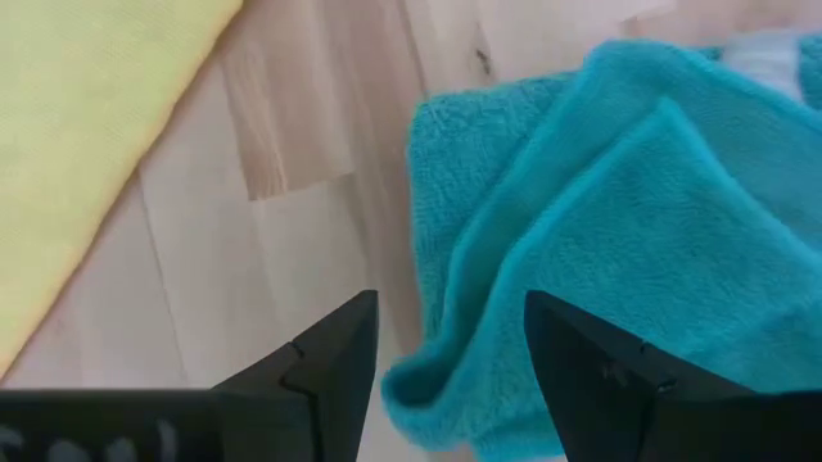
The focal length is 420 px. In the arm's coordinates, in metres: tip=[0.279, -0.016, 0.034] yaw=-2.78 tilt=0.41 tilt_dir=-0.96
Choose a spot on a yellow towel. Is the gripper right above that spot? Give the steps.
Yellow towel: at (100, 57)
Spot straight below the gripper: (453, 294)
Gap right in the image: about -0.144 m
Gap up in the image: about 0.092 m
Image right, in the arm's axes = (cos(yaw), sin(yaw)) = (cos(-2.78), sin(-2.78)) = (-0.935, -0.354)
Image up, in the arm's axes = (-sin(yaw), cos(yaw)) = (0.354, -0.935)
Move = gap right * image right + gap up * image up = -0.144 * (-0.935, -0.354) + 0.092 * (0.354, -0.935) = (0.167, -0.035) m
New position = tip + move = (0.279, -0.016) + (0.167, -0.035) = (0.446, -0.051) m
Length of the move = sqrt(0.167^2 + (-0.035)^2) = 0.171 m
Lined up (within 0.02 m)? 0.171 >= 0.02, so no
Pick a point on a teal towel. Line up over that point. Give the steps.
Teal towel: at (618, 179)
Spot straight below the gripper: (453, 294)
Gap right in the image: about 0.050 m
Gap up in the image: about 0.037 m
Image right, in the arm's axes = (cos(yaw), sin(yaw)) = (cos(-2.78), sin(-2.78)) = (-0.935, -0.354)
Image up, in the arm's axes = (-sin(yaw), cos(yaw)) = (0.354, -0.935)
Move = gap right * image right + gap up * image up = 0.050 * (-0.935, -0.354) + 0.037 * (0.354, -0.935) = (-0.034, -0.052) m
New position = tip + move = (0.279, -0.016) + (-0.034, -0.052) = (0.245, -0.068) m
Length of the move = sqrt((-0.034)^2 + (-0.052)^2) = 0.062 m
Already lined up (within 0.02 m)? 0.062 >= 0.02, so no
